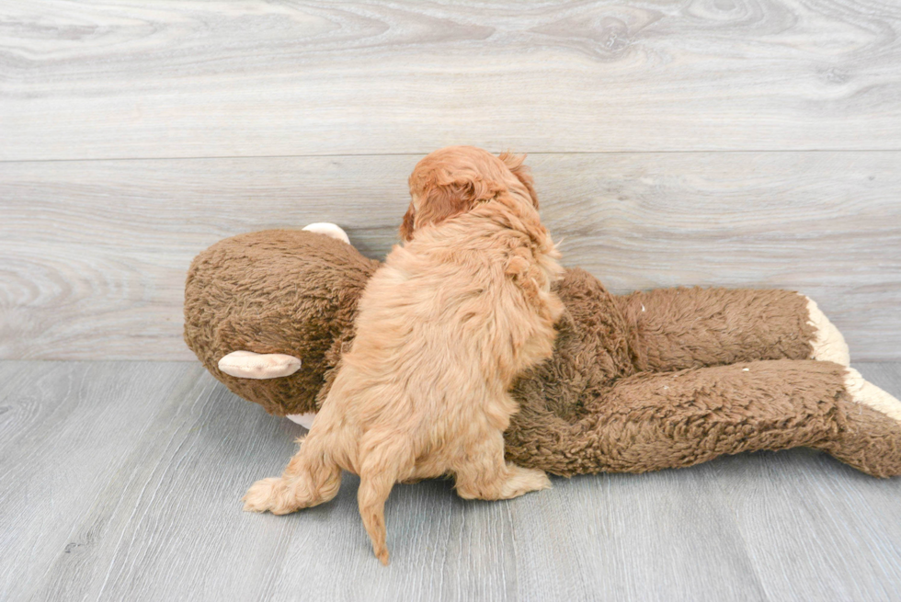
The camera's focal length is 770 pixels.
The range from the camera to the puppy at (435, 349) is 0.581 m.
